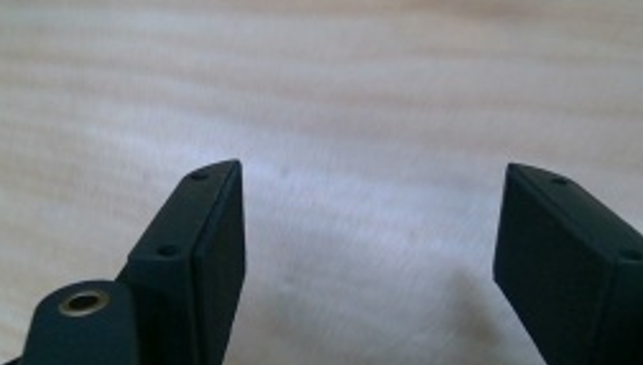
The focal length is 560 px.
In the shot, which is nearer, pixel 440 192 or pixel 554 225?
pixel 554 225

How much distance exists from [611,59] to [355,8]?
70 mm

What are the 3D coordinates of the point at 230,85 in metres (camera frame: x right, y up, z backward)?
(-0.024, 0.025, -0.146)

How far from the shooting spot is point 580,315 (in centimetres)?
7.6

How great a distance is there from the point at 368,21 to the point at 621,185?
0.253ft

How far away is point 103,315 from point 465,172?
0.092 m

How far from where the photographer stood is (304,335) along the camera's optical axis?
118mm

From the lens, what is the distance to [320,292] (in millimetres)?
122

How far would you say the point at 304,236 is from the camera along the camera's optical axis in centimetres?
12.8

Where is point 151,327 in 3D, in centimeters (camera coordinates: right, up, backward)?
(-2.2, -1.9, -7.3)

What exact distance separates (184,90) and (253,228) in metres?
0.044

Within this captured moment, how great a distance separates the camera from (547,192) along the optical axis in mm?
89

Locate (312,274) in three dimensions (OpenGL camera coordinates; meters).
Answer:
(-0.002, -0.020, -0.124)

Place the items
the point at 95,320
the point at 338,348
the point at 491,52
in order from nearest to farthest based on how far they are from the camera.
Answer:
1. the point at 95,320
2. the point at 338,348
3. the point at 491,52

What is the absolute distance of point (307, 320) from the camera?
0.391ft

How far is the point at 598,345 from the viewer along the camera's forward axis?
7.3 centimetres

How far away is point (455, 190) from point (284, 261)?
4.4cm

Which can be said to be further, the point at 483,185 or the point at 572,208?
the point at 483,185

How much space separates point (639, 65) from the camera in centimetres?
14.5

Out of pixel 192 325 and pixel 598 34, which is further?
pixel 598 34

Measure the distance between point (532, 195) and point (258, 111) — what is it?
76mm

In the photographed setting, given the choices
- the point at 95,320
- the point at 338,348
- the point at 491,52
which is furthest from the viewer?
the point at 491,52

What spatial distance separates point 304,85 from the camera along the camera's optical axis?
146 mm
